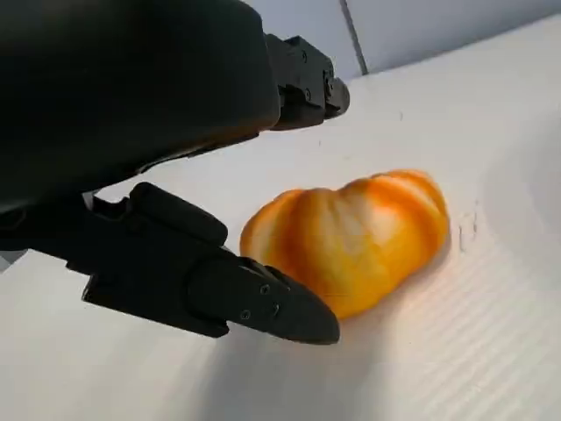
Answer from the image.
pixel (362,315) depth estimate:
147mm
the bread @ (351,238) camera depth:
134mm
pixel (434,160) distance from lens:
220mm
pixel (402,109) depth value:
308mm
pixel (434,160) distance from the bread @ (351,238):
119mm
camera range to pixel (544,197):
158mm
